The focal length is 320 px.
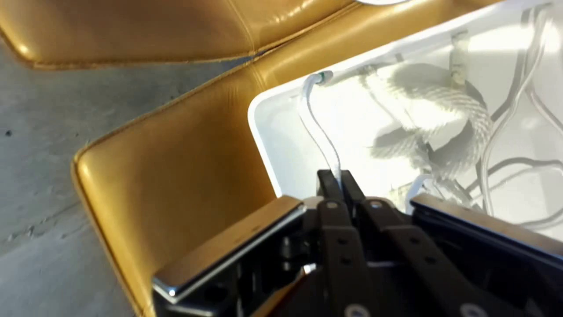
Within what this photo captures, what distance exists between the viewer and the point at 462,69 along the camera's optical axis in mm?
366

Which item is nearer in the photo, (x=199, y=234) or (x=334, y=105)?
(x=199, y=234)

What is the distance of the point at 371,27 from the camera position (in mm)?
381

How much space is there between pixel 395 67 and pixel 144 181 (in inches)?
12.05

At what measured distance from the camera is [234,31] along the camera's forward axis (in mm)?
412

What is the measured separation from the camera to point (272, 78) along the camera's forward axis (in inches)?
17.26

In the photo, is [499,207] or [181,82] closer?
[499,207]

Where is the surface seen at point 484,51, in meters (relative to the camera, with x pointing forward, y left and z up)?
(0.354, -0.223, 0.118)

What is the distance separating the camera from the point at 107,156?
0.964 feet

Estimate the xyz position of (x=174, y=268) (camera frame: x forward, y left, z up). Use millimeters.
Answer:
(91, 30, -31)

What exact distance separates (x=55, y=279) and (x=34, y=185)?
101 millimetres

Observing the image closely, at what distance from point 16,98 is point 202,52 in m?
0.210

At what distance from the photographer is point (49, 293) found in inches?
12.95

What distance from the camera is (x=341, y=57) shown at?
405mm

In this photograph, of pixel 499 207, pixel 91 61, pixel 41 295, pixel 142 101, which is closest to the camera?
pixel 91 61

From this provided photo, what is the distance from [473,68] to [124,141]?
0.378 m

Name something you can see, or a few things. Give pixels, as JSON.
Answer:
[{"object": "thin white rope", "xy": [319, 131]}]

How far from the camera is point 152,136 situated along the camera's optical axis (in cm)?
32.7
